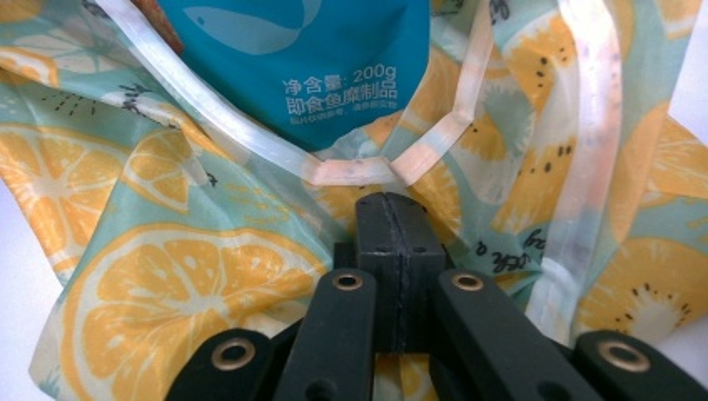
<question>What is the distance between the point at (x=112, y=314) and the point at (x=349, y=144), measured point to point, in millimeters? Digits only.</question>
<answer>84</answer>
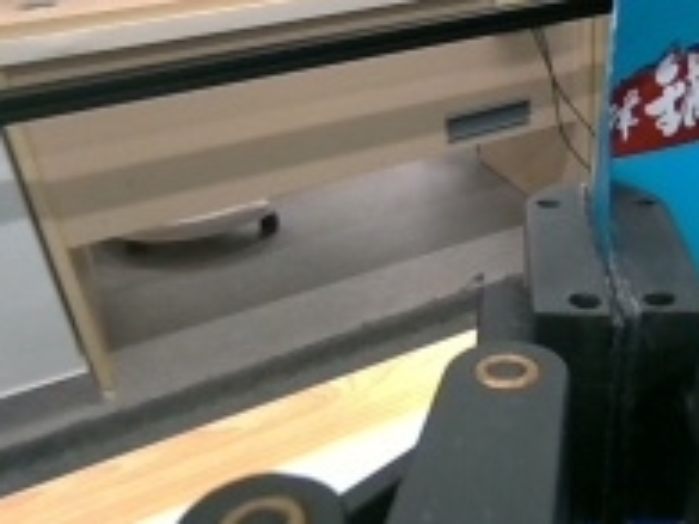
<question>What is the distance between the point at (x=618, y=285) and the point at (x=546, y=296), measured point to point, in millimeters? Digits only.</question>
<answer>9</answer>
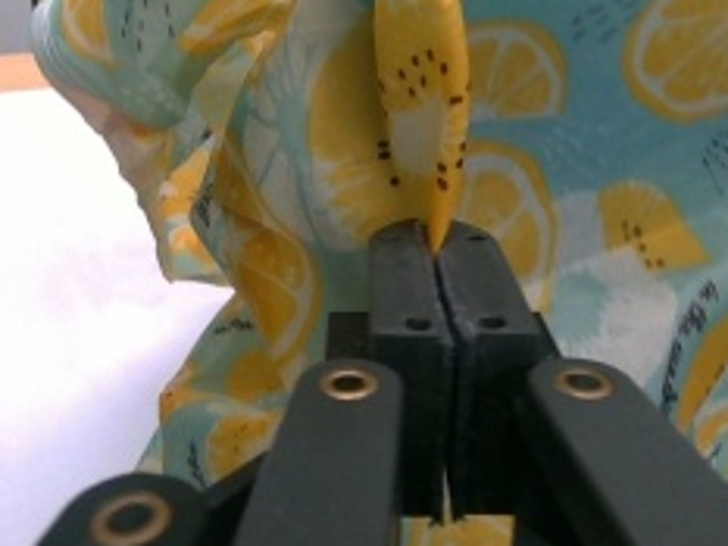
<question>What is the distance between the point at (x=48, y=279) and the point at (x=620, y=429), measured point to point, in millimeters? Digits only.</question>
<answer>322</answer>
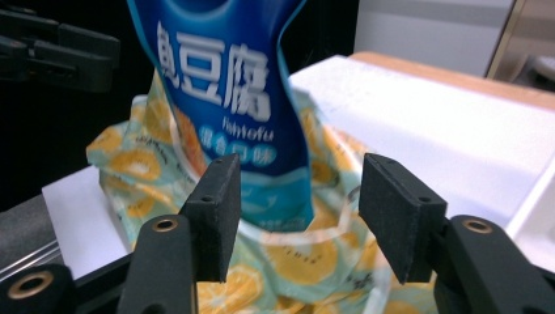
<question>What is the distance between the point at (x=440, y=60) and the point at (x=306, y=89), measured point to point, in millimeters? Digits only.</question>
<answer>1222</answer>
